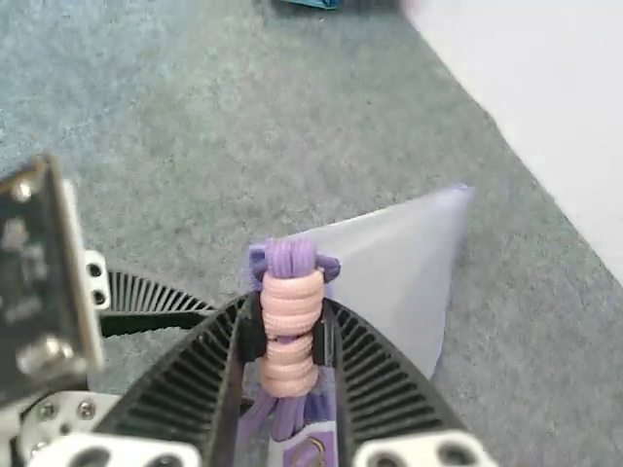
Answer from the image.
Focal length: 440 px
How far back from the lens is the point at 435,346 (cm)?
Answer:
It's 33.3 cm away.
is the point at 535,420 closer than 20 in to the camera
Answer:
yes
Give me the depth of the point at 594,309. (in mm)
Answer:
It's 397 mm away.
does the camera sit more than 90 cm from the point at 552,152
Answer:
no
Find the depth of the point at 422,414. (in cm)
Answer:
About 8.3 cm from the camera.
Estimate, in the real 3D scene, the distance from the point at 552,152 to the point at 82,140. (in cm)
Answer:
Roughly 42.3 cm in a straight line.
